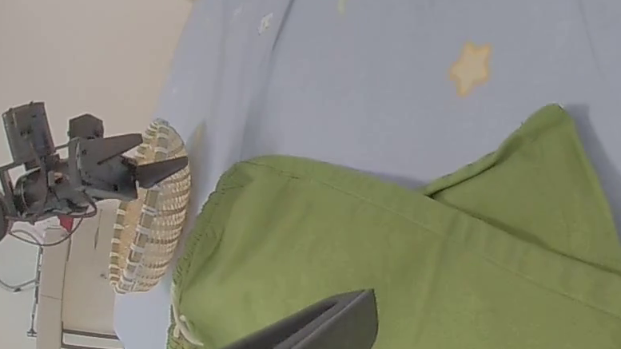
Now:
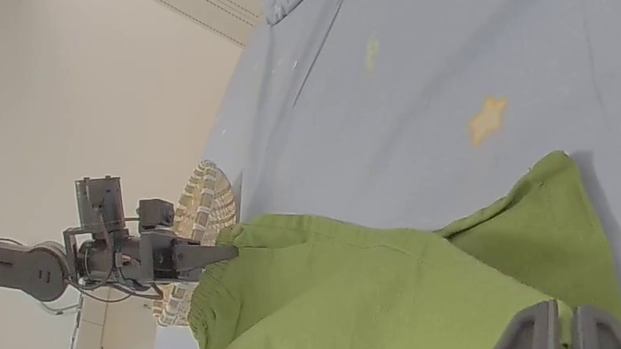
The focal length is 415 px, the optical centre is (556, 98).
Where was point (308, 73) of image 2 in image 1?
[267, 27]
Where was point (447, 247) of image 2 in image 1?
[433, 203]
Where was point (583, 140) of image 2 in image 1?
[578, 92]
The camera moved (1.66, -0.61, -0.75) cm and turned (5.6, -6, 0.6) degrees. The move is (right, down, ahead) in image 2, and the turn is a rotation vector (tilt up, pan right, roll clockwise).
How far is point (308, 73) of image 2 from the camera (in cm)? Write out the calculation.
Match in image 1: (267, 27)
Lens distortion: too large to triangulate
Depth ≈ 55.5 cm
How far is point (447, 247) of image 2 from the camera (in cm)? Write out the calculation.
Match in image 1: (433, 203)
Lens distortion: too large to triangulate
Depth ≈ 19.9 cm
